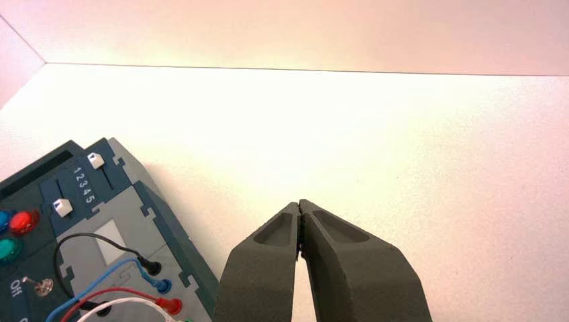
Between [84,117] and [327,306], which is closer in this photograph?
[327,306]

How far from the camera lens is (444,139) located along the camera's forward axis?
41.4cm

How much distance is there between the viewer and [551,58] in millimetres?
426

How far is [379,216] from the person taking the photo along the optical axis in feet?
1.203

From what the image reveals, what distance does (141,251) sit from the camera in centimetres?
29.7

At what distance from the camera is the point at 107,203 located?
0.337 meters

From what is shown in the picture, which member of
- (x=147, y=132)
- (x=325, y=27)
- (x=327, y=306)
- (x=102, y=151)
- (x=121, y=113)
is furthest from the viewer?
(x=121, y=113)

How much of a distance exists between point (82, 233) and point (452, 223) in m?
0.436

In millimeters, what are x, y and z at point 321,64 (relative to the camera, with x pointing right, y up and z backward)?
(71, 175, -527)

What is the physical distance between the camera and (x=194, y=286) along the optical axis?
26.8 centimetres

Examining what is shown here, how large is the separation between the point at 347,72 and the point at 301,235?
455mm

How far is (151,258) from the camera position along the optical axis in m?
0.291

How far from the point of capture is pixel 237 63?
57.1cm

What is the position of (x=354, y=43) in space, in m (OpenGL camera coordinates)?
(0.120, 0.195, -0.478)

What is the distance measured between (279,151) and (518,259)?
12.73 inches

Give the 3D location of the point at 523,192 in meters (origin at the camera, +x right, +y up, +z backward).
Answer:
(0.301, -0.042, -0.355)

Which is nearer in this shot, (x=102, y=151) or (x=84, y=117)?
(x=102, y=151)

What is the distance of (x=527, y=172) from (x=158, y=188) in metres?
0.519

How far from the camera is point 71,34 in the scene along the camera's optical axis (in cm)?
60.9

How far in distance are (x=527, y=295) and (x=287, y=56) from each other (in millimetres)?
477

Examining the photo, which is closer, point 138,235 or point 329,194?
point 138,235

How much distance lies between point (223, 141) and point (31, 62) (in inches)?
22.82

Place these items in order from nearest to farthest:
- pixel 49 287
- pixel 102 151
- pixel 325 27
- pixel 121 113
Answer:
pixel 49 287 < pixel 102 151 < pixel 325 27 < pixel 121 113
